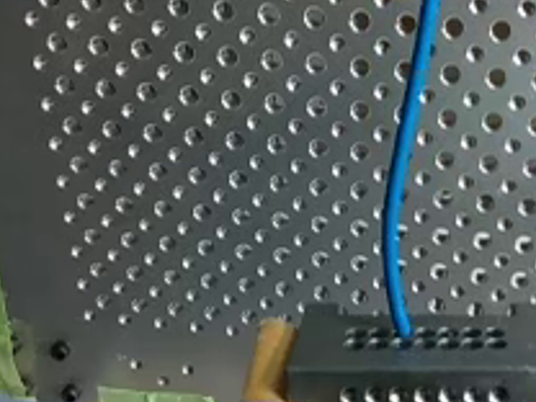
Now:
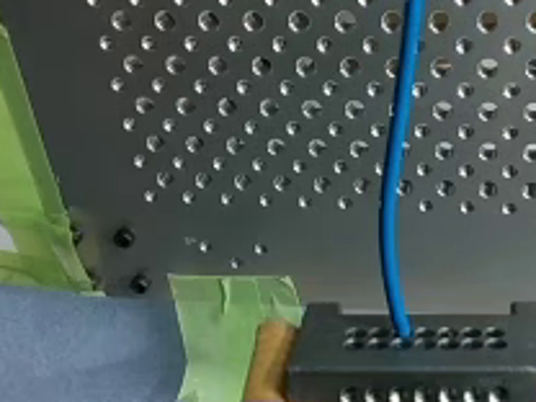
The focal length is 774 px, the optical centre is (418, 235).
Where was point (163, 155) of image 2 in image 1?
[106, 279]
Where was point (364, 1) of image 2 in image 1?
[296, 169]
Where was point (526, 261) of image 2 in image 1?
hidden
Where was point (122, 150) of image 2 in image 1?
[67, 273]
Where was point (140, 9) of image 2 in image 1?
[98, 157]
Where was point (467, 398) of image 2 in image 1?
moved
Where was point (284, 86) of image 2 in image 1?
[221, 231]
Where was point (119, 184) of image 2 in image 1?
[61, 302]
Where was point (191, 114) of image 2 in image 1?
[135, 248]
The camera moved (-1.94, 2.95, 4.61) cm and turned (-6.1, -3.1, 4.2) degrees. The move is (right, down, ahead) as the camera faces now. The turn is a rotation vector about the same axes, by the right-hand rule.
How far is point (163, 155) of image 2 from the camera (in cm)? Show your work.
In image 1: (106, 279)
Lens distortion: small
With the camera's turn undone = (106, 279) rotated by (6.1, 3.1, -4.2) degrees = (155, 217)
Shift in y = 217 - 155 = 62 px
Pixels from centre = 217 - 235 = -18 px
Depth = (focal length * move down - pixels from centre * move ahead) / shift = (774 * 2.95 - (-18) * 4.61) / 62 = (2283.3 - (-82.98)) / 62 = 2366.28 / 62 = 38.2 cm
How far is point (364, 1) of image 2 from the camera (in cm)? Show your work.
In image 1: (296, 169)
Lens distortion: small
With the camera's turn undone = (296, 169) rotated by (6.1, 3.1, -4.2) degrees = (330, 93)
Shift in y = 93 - 1 = 92 px
Pixels from centre = 93 - 235 = -142 px
Depth = (focal length * move down - pixels from centre * move ahead) / shift = (774 * 2.95 - (-142) * 4.61) / 92 = (2283.3 - (-654.62)) / 92 = 2937.92 / 92 = 31.9 cm
